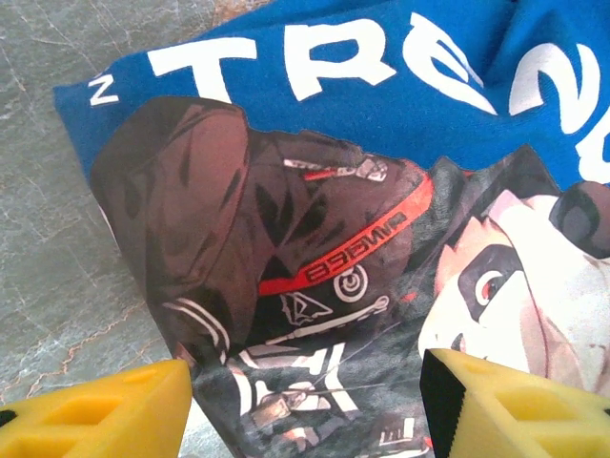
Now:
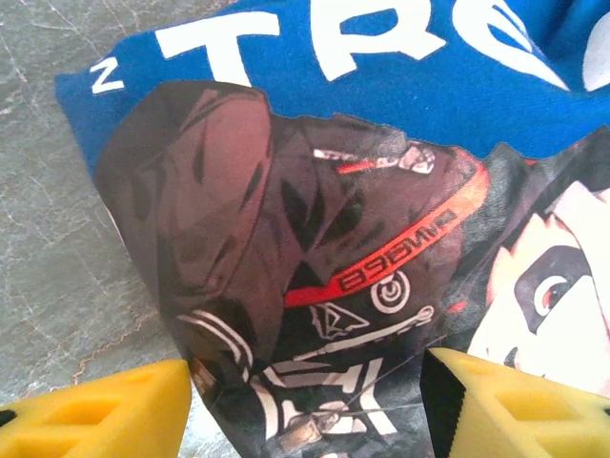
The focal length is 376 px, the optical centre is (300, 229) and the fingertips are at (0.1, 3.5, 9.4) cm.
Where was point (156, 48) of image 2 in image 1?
[148, 67]
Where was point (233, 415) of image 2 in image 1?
[211, 393]
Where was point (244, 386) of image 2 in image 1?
[221, 368]
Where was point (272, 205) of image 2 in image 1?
[247, 206]
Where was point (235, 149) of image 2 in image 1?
[217, 157]
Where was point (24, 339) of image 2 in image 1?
[16, 328]
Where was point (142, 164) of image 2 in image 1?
[133, 169]
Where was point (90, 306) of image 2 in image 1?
[79, 298]
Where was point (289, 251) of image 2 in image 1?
[262, 246]
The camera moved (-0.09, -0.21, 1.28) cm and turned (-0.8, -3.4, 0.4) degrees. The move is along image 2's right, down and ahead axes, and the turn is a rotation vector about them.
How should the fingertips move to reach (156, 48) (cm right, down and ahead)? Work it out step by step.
Same point in image 1: (148, 67)
Lens distortion: small
With the camera's turn undone = (148, 67) rotated by (0.8, 3.4, -0.4) degrees = (171, 65)
Parallax in y = 65 - 48 = 17 px
Pixels from centre = 65 - 229 = -164 px
Depth = (focal length × move down - pixels from centre × move ahead) / parallax = (376 × (-0.21) - (-164) × 1.28) / 17 = (-78.96 - (-209.92)) / 17 = 130.96 / 17 = 7.7 cm
Right of the camera = (x - centre x) × depth / focal length = (156 - 300) × 7.7 / 376 = -2.9 cm
Down from the camera = (y - centre y) × depth / focal length = (48 - 229) × 7.7 / 376 = -3.7 cm
From the fingertips = (right, down, depth) - fingertips = (-2.9, -3.7, 7.7) - (0.1, 3.5, 9.4) = (-3.0, -7.2, -1.7) cm
Is that point where the fingertips would close? no
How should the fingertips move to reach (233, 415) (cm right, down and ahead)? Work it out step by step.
Same point in image 1: (211, 393)
Lens distortion: small
With the camera's turn undone = (211, 393) rotated by (0.8, 3.4, -0.4) degrees = (236, 385)
Parallax in y = 385 - 415 = -30 px
Pixels from centre = 385 - 229 = 156 px
Depth = (focal length × move down - pixels from centre × move ahead) / parallax = (376 × (-0.21) - 156 × 1.28) / (-30) = (-78.96 - 199.68) / (-30) = -278.64 / (-30) = 9.3 cm
Right of the camera = (x - centre x) × depth / focal length = (233 - 300) × 9.3 / 376 = -1.7 cm
Down from the camera = (y - centre y) × depth / focal length = (415 - 229) × 9.3 / 376 = 4.6 cm
From the fingertips = (right, down, depth) - fingertips = (-1.7, 4.6, 9.3) - (0.1, 3.5, 9.4) = (-1.8, 1.1, -0.1) cm
Is that point where the fingertips would close? yes
